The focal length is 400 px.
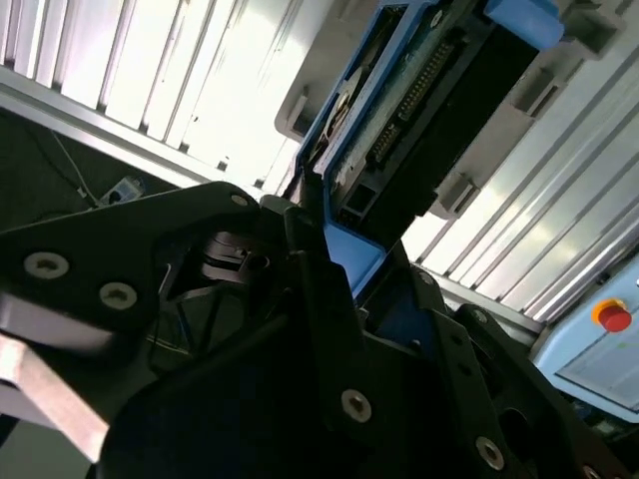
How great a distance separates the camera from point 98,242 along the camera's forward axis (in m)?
0.073

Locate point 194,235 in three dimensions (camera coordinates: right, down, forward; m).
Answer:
(-0.029, -0.001, 0.092)

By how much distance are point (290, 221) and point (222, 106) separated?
0.290 metres

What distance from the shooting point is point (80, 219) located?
0.076m

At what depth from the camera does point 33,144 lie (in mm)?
1220

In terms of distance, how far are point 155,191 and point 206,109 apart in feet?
3.345

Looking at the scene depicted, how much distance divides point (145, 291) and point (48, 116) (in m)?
0.385

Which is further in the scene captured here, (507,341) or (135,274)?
(507,341)

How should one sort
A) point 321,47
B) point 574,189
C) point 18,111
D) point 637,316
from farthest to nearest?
point 637,316 > point 574,189 > point 18,111 > point 321,47

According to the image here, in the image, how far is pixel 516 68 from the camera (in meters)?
0.096

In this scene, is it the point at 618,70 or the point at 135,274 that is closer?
the point at 135,274

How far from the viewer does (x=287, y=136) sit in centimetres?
37.2

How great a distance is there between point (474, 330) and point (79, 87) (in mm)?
388

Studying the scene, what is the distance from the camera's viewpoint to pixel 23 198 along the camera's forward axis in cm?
130.9

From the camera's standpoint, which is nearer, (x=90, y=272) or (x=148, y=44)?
(x=90, y=272)

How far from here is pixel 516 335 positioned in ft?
1.678

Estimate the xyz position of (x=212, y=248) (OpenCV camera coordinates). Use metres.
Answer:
(-0.027, 0.003, 0.103)

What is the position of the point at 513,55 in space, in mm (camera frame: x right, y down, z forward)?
(48, -44, 95)

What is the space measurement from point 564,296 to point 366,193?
1.535 feet

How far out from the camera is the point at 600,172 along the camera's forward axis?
0.399 meters

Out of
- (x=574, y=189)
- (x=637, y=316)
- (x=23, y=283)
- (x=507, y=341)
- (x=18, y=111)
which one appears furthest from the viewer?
(x=637, y=316)

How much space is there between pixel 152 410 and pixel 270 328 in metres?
0.029

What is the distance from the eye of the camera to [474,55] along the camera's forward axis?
0.097 m
